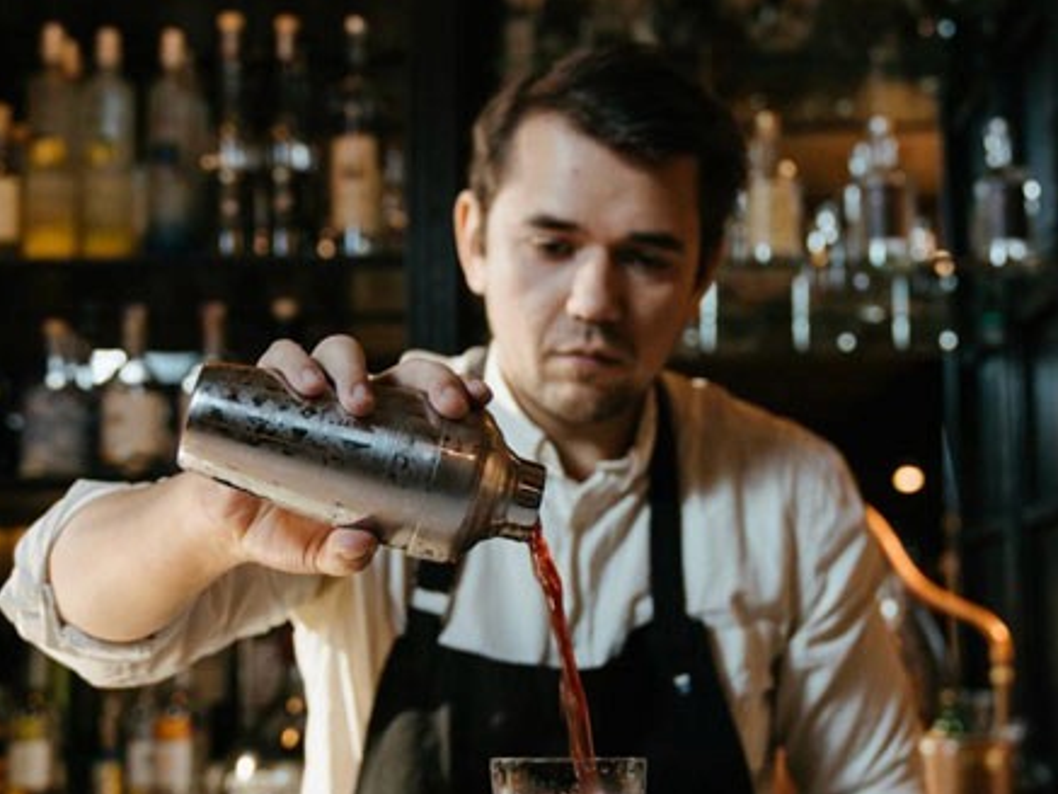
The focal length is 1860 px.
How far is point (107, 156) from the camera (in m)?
2.740
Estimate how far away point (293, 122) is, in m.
2.750
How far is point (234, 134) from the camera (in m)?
2.732
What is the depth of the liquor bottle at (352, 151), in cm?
269.7
